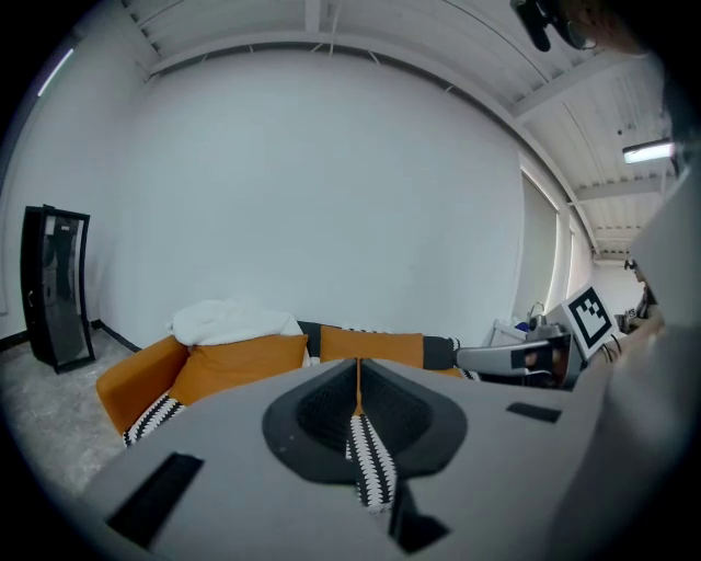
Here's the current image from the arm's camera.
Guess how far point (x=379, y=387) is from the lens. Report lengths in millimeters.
85
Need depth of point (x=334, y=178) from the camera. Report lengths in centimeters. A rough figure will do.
79
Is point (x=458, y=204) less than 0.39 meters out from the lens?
Nope.
